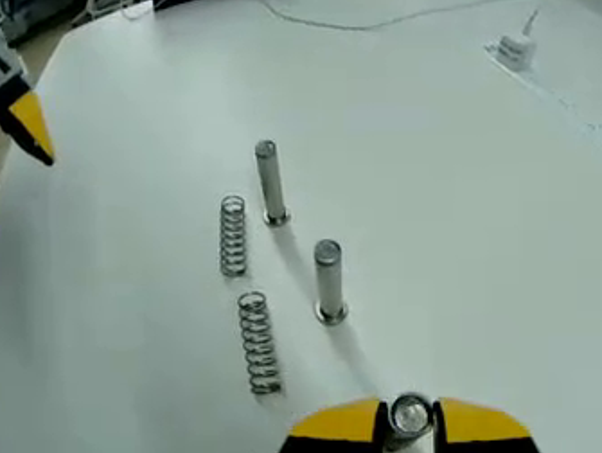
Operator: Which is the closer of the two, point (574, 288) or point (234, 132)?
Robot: point (574, 288)
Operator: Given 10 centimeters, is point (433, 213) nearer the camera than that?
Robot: no
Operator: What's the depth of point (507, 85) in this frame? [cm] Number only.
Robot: 34.1
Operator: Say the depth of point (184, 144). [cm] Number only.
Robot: 30.1
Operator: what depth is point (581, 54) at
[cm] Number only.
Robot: 41.4
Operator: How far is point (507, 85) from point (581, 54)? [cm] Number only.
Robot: 23.7
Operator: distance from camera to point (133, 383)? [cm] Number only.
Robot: 18.2
